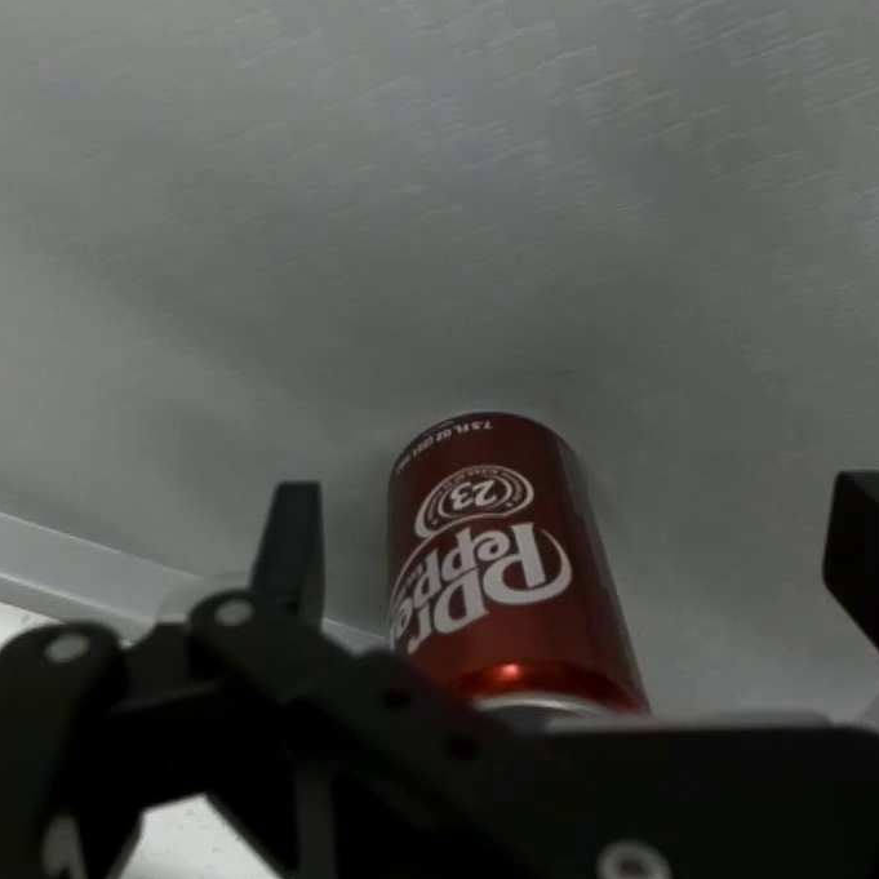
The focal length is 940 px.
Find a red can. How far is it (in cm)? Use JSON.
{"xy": [507, 624], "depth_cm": 19.2}
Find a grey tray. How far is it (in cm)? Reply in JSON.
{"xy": [100, 230], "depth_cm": 23.9}
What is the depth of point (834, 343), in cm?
25.6
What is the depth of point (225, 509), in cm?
28.5
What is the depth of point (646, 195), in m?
0.234
